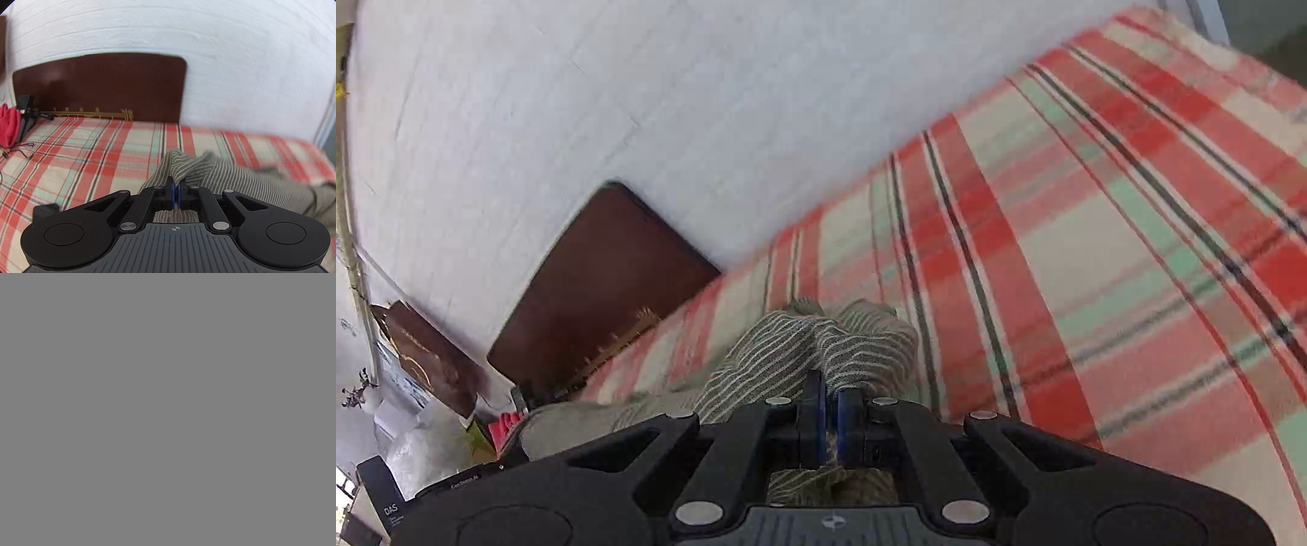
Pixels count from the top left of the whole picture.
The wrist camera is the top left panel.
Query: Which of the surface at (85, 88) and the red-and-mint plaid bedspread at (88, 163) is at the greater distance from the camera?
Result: the surface at (85, 88)
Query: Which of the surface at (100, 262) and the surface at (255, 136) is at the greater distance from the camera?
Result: the surface at (255, 136)
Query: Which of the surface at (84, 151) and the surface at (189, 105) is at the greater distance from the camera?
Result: the surface at (189, 105)
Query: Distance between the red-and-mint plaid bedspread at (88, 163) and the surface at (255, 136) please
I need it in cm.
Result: 54.6 centimetres
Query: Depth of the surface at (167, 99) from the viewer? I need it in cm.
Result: 50.3 centimetres
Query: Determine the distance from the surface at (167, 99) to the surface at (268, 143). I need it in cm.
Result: 38.5 centimetres
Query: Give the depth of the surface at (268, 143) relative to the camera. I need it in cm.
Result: 48.0 centimetres
